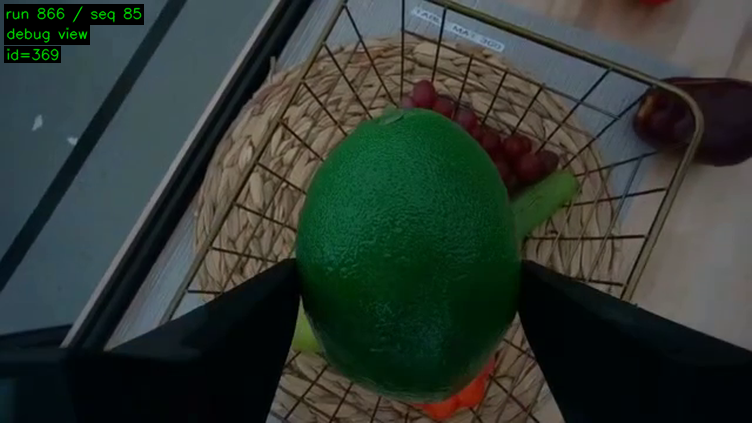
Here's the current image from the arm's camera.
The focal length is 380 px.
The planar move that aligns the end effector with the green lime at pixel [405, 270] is 0.4 cm left and 1.4 cm up.
